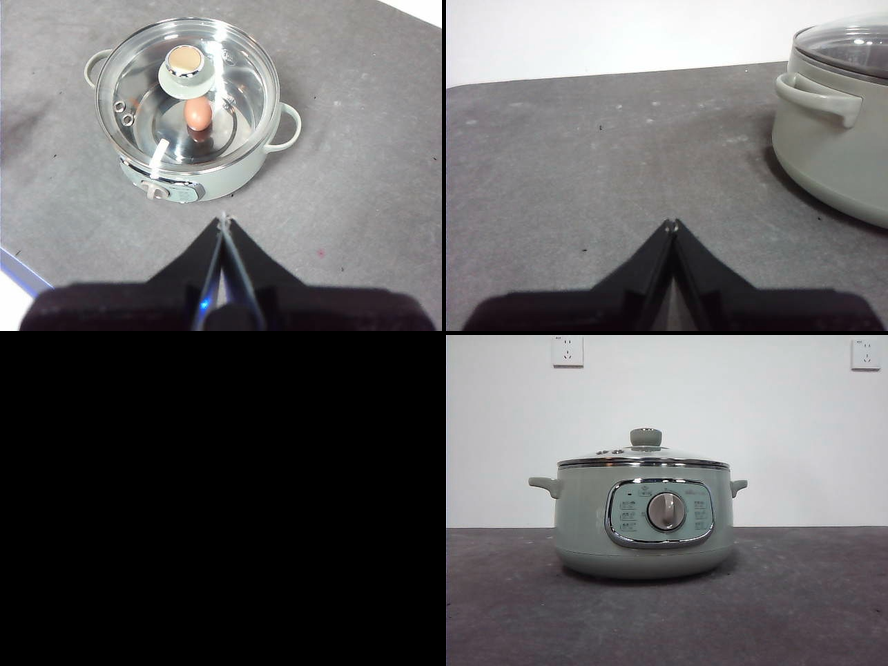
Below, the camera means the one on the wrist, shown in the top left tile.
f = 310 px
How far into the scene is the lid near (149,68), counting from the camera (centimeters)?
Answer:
Maybe 45.7cm.
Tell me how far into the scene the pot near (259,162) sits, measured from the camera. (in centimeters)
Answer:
About 43.5cm from the camera.
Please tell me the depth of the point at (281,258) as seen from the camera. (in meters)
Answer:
0.462m.
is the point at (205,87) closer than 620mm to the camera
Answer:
Yes.
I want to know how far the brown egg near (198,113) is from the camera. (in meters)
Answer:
Its depth is about 0.446m.
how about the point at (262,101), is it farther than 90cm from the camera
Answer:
No.
